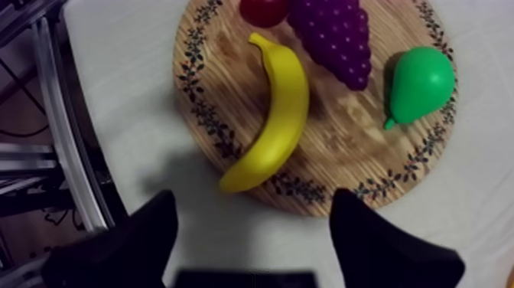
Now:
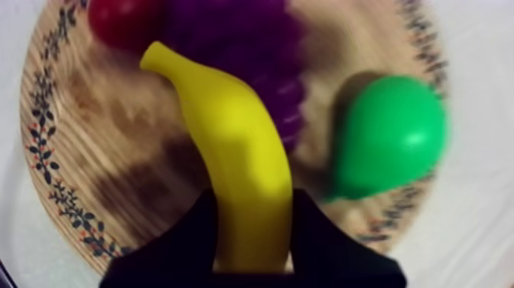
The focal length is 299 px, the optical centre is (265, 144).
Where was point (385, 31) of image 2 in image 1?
[413, 28]
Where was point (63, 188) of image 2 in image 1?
[204, 105]
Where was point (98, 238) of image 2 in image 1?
[228, 143]
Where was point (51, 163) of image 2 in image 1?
[197, 88]
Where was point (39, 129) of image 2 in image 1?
[189, 65]
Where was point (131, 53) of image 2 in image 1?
[260, 28]
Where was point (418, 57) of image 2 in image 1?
[434, 44]
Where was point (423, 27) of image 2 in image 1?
[437, 26]
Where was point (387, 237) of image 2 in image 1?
[427, 160]
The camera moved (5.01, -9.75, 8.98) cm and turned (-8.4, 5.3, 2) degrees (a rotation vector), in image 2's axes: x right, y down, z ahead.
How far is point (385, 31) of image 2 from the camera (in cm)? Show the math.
In image 1: (413, 28)
Lens distortion: too large to triangulate
Estimated depth ≈ 18.6 cm
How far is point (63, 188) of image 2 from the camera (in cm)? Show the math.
In image 1: (204, 105)
Lens distortion: too large to triangulate
Estimated depth ≈ 15.8 cm
